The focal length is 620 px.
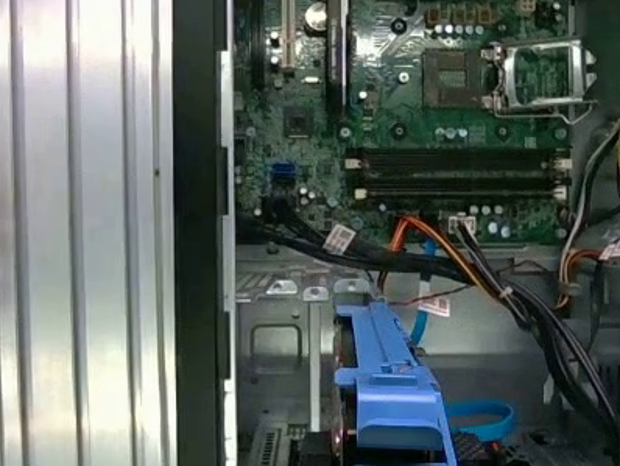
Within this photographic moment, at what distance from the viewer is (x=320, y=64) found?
43.5 cm

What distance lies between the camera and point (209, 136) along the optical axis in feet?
0.926

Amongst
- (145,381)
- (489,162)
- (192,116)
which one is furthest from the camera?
(145,381)

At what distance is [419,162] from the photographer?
1.419ft

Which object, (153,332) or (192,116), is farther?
(153,332)

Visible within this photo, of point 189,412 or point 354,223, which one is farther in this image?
point 354,223

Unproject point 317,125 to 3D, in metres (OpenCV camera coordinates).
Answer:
(0.005, -0.076, 0.438)

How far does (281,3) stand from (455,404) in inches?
12.18

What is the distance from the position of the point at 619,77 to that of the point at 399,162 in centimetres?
15.1

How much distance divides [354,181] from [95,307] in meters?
0.210

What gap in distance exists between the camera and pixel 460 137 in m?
0.437

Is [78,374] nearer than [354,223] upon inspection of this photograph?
No

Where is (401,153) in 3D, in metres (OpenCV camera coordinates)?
(0.064, -0.056, 0.433)

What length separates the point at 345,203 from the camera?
1.436ft

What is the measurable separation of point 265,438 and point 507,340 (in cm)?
19.1

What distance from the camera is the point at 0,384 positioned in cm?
46.3

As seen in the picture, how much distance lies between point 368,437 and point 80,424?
39.8 centimetres

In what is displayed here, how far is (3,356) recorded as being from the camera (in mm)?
462

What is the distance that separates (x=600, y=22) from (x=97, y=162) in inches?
14.44

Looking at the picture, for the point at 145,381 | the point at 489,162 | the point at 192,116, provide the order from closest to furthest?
the point at 192,116
the point at 489,162
the point at 145,381

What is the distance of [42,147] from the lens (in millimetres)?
460

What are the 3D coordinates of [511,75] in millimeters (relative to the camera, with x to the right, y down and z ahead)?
(143, -112, 428)

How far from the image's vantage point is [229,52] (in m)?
0.289
